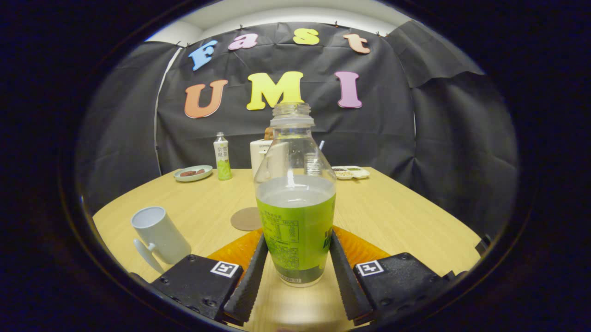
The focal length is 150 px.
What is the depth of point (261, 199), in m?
0.099
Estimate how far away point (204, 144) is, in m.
0.760
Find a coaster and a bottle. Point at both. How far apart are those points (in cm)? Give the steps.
Coaster: pixel (245, 219), depth ~ 28.2 cm
Bottle: pixel (294, 178), depth ~ 9.6 cm
Offset in the image plane ~ 16.0 cm
Depth offset = 28.2 - 9.6 = 18.6 cm
Total distance = sqrt(offset in the image plane**2 + depth offset**2) = sqrt(16.0**2 + 18.6**2) = 24.5 cm
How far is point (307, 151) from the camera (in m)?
0.102
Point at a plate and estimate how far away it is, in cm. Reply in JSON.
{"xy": [183, 179], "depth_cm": 48.1}
